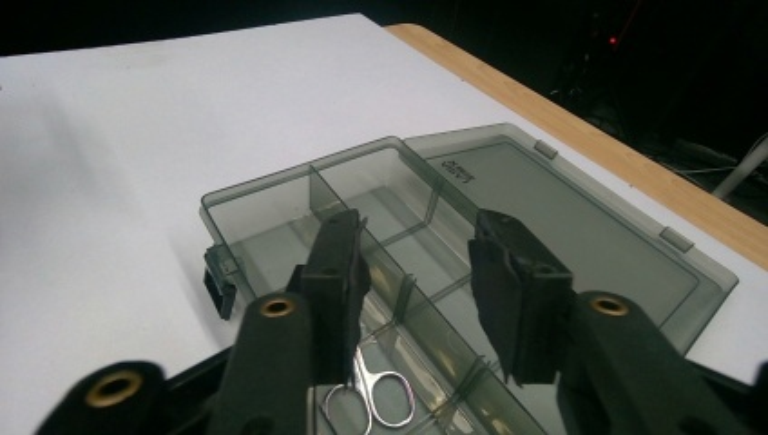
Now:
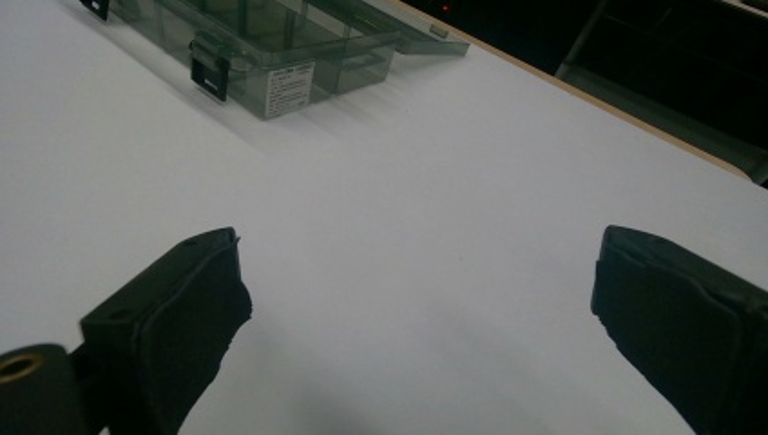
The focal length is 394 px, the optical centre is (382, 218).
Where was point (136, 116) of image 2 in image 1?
out of view
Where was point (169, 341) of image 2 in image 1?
on the gripper
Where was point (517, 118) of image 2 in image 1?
out of view
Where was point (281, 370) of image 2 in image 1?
out of view
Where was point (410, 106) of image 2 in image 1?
out of view
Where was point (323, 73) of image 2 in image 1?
out of view
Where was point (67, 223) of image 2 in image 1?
out of view
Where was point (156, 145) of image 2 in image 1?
out of view
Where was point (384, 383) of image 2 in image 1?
out of view
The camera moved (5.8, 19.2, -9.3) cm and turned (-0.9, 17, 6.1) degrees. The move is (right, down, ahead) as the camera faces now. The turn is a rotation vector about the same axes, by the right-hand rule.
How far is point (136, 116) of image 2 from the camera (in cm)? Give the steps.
Same point in image 1: out of view, so can't triangulate
Estimated depth ≈ 20.6 cm
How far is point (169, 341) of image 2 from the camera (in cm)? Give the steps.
Same point in image 1: it moves with the camera, so can't triangulate
Estimated depth ≈ 6.3 cm
